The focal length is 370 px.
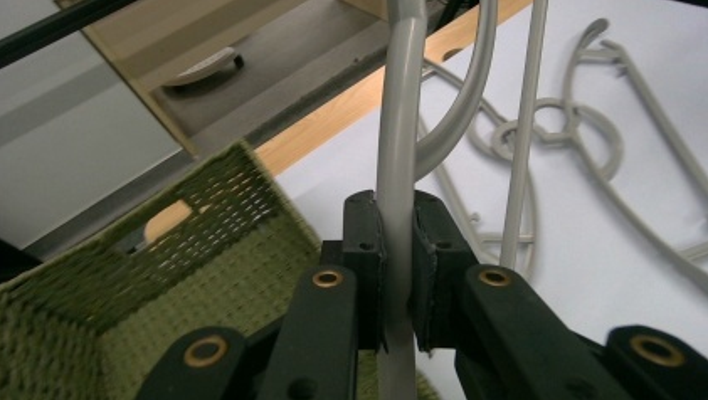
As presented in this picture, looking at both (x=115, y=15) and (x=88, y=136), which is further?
(x=88, y=136)

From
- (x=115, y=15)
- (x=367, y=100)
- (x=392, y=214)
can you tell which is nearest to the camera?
(x=392, y=214)

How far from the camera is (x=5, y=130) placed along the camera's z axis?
1092 mm

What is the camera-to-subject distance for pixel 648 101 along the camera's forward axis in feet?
1.37

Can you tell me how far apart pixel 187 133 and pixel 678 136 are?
5.478ft

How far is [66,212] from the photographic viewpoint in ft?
4.34

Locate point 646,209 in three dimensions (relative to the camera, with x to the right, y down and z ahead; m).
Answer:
(0.286, 0.009, 0.353)

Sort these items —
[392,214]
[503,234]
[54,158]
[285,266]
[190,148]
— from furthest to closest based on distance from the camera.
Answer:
[190,148]
[54,158]
[285,266]
[503,234]
[392,214]

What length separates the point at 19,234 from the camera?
126.5 centimetres

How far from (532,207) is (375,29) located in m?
1.62

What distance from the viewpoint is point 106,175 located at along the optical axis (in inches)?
52.85

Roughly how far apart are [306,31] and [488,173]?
176.9 cm

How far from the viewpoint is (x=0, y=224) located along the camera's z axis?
1.22 metres

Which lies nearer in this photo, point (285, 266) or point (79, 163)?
point (285, 266)

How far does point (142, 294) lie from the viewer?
404 mm

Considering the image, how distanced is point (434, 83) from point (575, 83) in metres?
0.18

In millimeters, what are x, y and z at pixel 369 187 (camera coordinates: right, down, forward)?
(19, -16, 448)

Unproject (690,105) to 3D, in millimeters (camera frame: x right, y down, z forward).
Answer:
(380, -108, 410)

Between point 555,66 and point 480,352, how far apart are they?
54.1cm

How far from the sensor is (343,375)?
0.162 ft

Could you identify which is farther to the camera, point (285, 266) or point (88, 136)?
point (88, 136)

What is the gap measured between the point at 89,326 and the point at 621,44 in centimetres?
74.1

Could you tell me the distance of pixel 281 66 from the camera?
1768 mm
